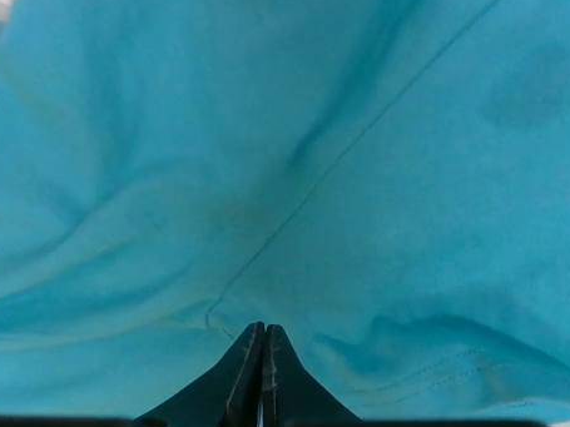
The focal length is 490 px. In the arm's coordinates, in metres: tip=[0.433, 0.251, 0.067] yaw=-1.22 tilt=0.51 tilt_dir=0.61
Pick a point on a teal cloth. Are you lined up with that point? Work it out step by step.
Teal cloth: pixel (416, 170)
Going straight down, the gripper lands at: (284, 284)
Offset right in the picture ≈ 0.045 m
Offset up in the picture ≈ 0.044 m
Picture right, in the arm's axes = (cos(yaw), sin(yaw)) = (cos(-1.22), sin(-1.22)) = (0.344, -0.939)
Picture up, in the arm's axes = (-sin(yaw), cos(yaw)) = (0.939, 0.344)
Move = offset right × picture right + offset up × picture up = 0.045 × (0.344, -0.939) + 0.044 × (0.939, 0.344) = (0.057, -0.027) m
Target = tip + move = (0.433, 0.251) + (0.057, -0.027) = (0.490, 0.224) m
Distance to move = √(0.057² + (-0.027)²) = 0.063 m
Lined up (within 0.02 m)? 0.063 ≥ 0.02, so no
